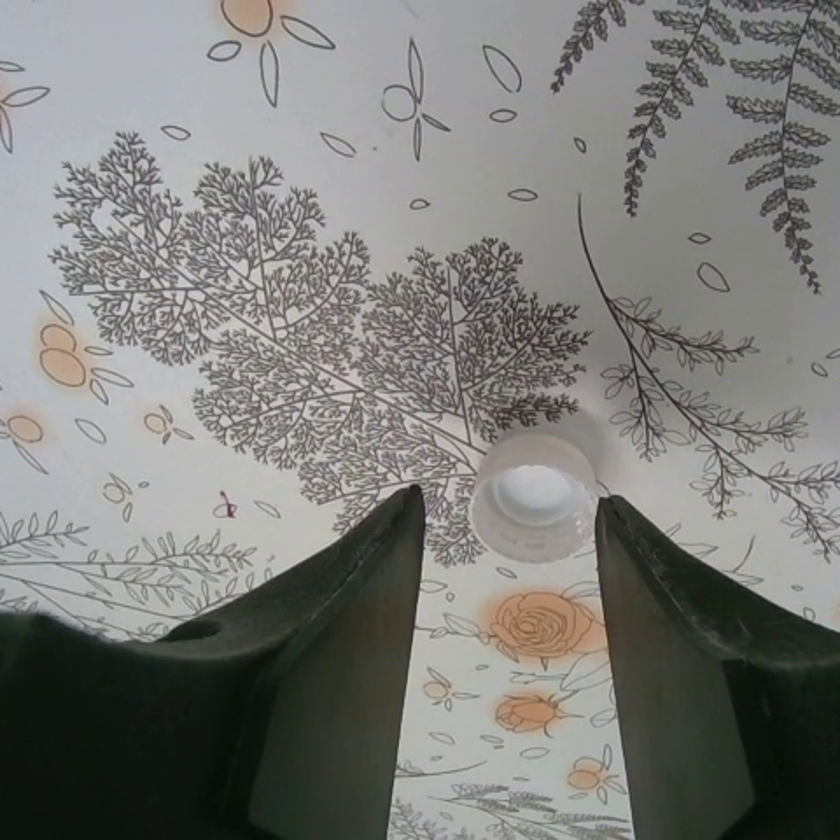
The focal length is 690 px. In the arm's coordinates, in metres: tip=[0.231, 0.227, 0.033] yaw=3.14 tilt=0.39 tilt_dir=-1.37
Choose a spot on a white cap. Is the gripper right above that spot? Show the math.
White cap: at (536, 496)
Spot straight below the gripper: (515, 461)
Gap right in the picture ≈ 0.005 m
Gap up in the picture ≈ -0.012 m
Picture right, in the arm's axes = (cos(yaw), sin(yaw)) = (cos(3.14), sin(3.14)) = (-1.000, 0.002)
Picture up, in the arm's axes = (-sin(yaw), cos(yaw)) = (-0.002, -1.000)
Move = gap right × picture right + gap up × picture up = 0.005 × (-1.000, 0.002) + (-0.012) × (-0.002, -1.000) = (-0.005, 0.012) m
Target = tip + move = (0.231, 0.227) + (-0.005, 0.012) = (0.226, 0.239) m
Length of the move = √((-0.005)² + 0.012²) = 0.013 m
Lined up (within 0.02 m)? 0.013 < 0.02, so yes
